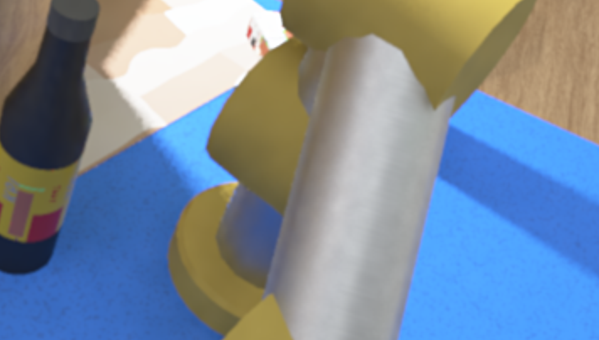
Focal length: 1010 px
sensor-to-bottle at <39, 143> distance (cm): 63.0
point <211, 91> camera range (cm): 93.9
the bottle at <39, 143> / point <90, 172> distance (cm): 18.9
